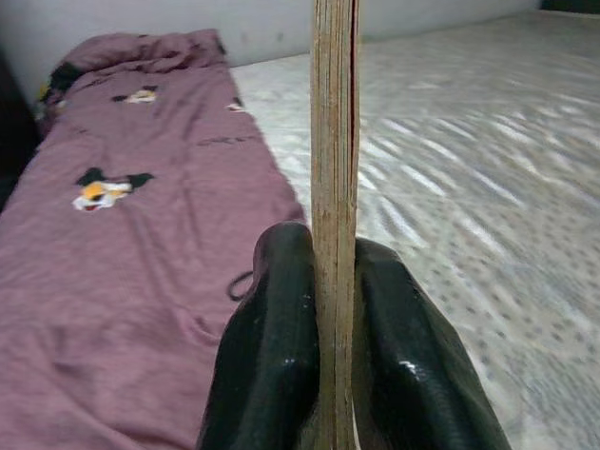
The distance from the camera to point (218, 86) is 954 mm.
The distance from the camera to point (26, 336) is 278 mm.
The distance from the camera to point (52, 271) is 442 mm.
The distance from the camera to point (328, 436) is 77 mm.
